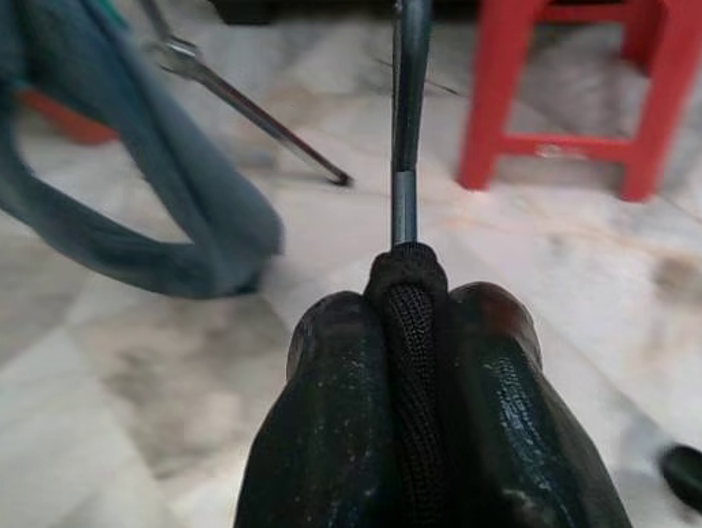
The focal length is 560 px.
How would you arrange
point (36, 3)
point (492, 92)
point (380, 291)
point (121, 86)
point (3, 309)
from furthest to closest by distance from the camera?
point (3, 309) > point (492, 92) > point (121, 86) > point (36, 3) > point (380, 291)

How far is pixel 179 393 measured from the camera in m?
0.84

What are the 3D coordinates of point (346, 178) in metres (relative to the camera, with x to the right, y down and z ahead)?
(-0.007, -0.146, 0.943)

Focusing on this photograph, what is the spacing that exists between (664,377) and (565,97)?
0.52 metres

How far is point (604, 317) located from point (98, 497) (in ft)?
2.62

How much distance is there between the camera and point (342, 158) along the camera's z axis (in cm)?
98.2

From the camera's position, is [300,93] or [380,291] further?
[300,93]

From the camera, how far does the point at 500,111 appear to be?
801 mm

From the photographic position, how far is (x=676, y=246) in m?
0.85

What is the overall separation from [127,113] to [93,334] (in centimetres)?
57.0

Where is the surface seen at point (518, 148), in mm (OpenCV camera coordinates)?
(261, -180, 851)

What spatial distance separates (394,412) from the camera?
2.79 inches

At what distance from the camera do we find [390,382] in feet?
0.24

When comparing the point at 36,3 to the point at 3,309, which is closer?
the point at 36,3

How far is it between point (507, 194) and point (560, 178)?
3.82 inches

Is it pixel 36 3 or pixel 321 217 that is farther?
pixel 321 217

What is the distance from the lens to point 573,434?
6.1cm

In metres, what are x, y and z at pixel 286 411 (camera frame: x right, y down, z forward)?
(-0.008, 0.018, 0.066)

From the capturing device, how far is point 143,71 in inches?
17.18

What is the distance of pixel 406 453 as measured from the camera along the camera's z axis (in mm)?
66

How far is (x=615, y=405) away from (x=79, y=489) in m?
0.79

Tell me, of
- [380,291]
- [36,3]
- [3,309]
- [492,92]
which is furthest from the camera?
[3,309]

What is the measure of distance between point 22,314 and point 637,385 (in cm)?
97.4
